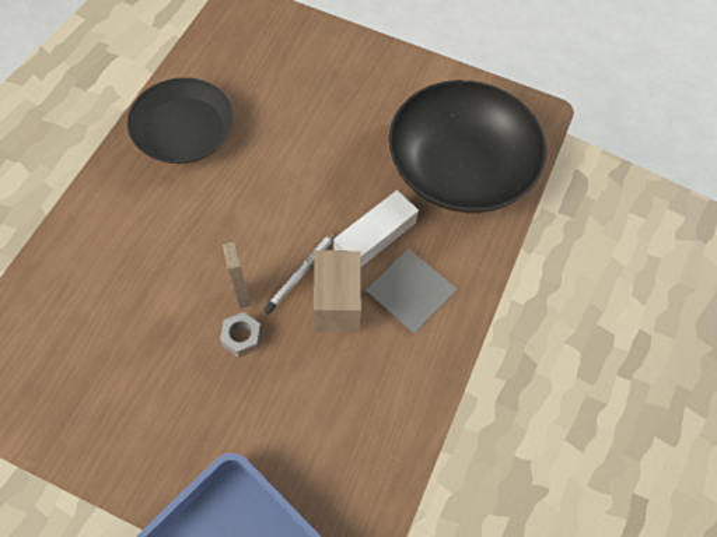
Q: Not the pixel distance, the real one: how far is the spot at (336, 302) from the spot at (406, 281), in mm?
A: Roughly 93 mm
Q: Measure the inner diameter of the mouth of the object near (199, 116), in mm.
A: Roughly 103 mm
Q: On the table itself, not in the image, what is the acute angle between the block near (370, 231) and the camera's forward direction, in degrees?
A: Roughly 43 deg
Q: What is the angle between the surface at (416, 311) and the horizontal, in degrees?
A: Roughly 0 deg
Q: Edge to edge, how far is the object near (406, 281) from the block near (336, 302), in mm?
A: Roughly 6 mm
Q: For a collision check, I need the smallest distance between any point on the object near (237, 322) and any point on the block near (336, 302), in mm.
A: Roughly 48 mm
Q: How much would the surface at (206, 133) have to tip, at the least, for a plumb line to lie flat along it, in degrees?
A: Roughly 90 deg
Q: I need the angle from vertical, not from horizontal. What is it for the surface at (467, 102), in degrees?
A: Roughly 42 deg
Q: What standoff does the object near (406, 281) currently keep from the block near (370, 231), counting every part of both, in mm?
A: Roughly 17 mm
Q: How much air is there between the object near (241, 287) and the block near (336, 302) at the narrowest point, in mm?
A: Roughly 58 mm
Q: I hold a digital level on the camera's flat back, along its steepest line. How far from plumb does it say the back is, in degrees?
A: Roughly 64 deg
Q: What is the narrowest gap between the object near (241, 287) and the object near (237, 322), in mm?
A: Roughly 11 mm
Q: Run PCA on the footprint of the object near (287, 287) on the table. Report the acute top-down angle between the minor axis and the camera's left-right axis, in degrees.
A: Roughly 32 deg
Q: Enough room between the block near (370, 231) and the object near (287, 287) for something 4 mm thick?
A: Yep
